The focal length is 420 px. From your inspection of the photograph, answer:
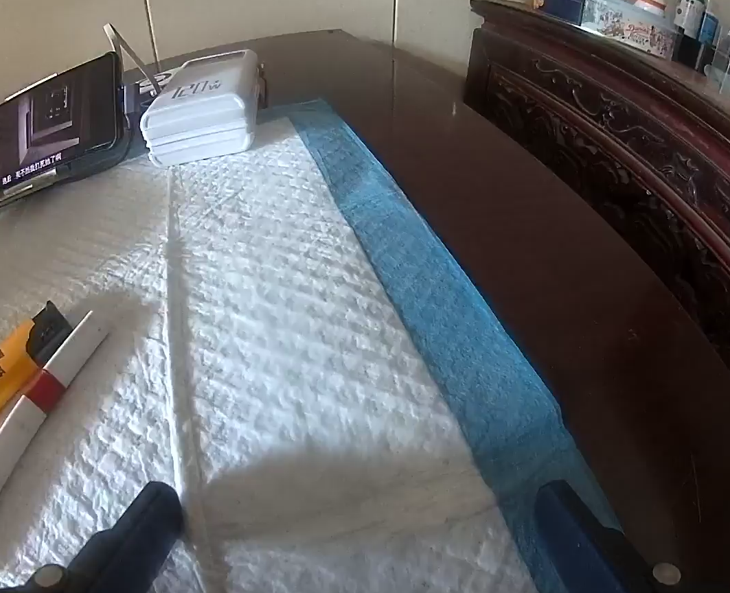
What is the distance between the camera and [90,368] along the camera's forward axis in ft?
0.442

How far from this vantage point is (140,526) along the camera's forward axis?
0.076m

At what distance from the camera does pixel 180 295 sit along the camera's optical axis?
161 millimetres

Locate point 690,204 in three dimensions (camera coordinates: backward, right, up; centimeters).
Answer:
(-33.9, 33.7, 11.2)

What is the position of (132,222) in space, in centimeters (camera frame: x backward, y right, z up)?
(-20.0, -12.3, 4.4)

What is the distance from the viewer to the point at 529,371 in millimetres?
137

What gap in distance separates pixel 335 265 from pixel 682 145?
0.407m

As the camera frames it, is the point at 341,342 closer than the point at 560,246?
Yes

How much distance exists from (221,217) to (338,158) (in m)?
0.079

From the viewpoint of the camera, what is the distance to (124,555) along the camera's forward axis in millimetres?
65

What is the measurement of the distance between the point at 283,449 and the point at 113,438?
0.059m

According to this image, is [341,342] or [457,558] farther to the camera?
[341,342]

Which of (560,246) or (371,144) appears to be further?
(371,144)

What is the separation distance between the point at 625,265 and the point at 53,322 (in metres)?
0.259

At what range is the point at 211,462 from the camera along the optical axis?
0.367ft

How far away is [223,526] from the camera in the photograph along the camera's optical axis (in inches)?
3.88

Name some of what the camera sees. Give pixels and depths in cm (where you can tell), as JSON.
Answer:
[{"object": "carved wooden cabinet", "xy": [704, 185]}, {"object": "dark wooden table", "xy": [601, 309], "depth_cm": 16.0}, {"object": "pen", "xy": [18, 425], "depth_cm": 10.6}, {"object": "stand", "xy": [47, 181], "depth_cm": 23.1}]

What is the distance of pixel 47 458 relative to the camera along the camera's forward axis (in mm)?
108
